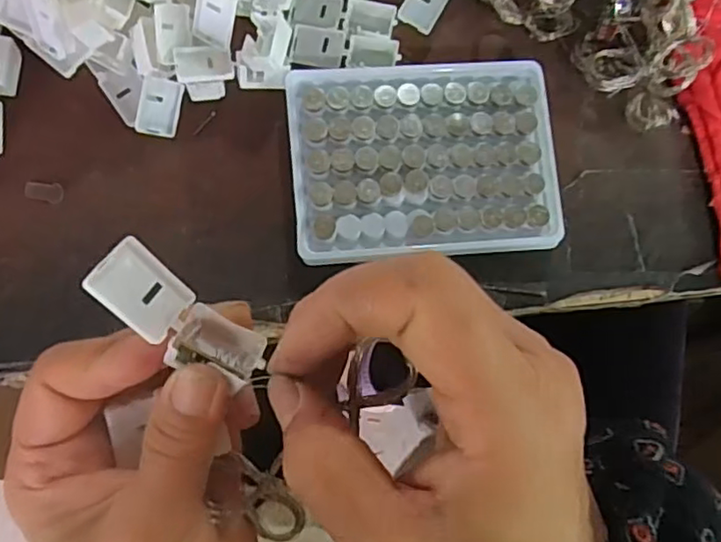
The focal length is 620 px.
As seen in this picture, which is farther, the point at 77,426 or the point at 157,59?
the point at 157,59

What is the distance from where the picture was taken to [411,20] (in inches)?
12.66

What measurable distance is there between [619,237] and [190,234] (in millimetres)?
222

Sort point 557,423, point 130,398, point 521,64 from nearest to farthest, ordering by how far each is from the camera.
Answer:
point 557,423, point 130,398, point 521,64

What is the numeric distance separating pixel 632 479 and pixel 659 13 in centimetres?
24.4

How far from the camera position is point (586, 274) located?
0.320 meters

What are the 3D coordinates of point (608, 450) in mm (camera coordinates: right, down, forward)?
(85, 62, 213)

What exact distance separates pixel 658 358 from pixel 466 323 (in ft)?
1.223

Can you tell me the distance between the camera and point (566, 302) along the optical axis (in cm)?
31.7

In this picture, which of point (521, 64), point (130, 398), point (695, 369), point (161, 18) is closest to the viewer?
point (130, 398)

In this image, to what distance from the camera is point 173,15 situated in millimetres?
297

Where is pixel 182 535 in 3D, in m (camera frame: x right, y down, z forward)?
(-0.054, 0.080, 0.187)

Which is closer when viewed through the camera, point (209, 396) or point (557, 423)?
point (557, 423)

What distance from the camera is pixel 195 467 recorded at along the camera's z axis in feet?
0.621

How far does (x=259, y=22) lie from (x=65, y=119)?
11.1 cm

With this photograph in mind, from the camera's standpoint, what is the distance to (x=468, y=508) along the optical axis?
0.153 metres

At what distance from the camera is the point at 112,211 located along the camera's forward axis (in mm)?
306

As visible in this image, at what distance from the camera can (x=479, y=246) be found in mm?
309

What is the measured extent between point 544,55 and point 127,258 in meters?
0.256

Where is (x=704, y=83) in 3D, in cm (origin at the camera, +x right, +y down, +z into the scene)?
(18.6, -10.2, 33.5)

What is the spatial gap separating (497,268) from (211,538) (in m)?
0.186

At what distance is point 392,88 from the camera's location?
1.015ft

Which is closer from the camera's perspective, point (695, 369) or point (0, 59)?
point (0, 59)
